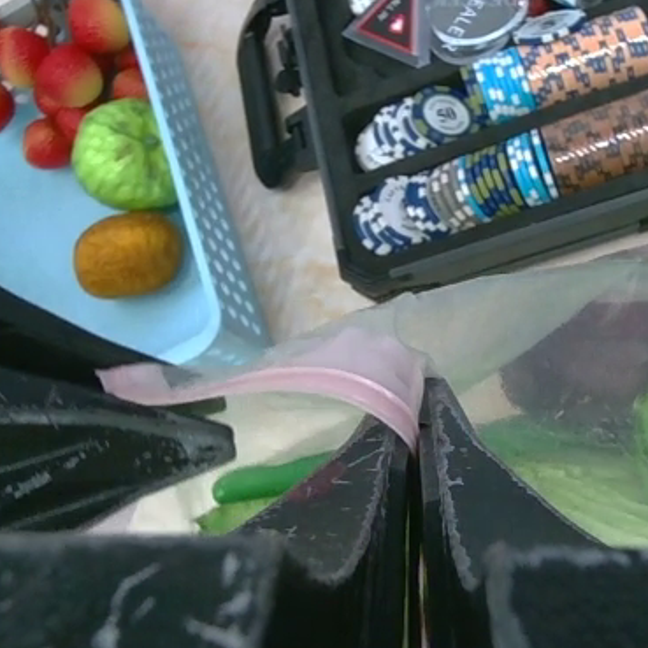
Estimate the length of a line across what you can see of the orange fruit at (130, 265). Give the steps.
Real size: about 4.9 cm
Edges: (122, 215), (135, 295)
Size in pixels = sqrt((135 - 122)^2 + (295 - 215)^2) = 81 px
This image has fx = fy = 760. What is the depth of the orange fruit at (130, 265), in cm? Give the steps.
Distance = focal length * real size / size in pixels = 760 * 4.9 / 81 = 46.0 cm
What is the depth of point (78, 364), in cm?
20.5
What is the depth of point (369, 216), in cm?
41.1
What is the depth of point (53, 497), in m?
0.194
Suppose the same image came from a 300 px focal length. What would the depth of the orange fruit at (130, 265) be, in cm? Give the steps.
Distance = focal length * real size / size in pixels = 300 * 4.9 / 81 = 18.1 cm
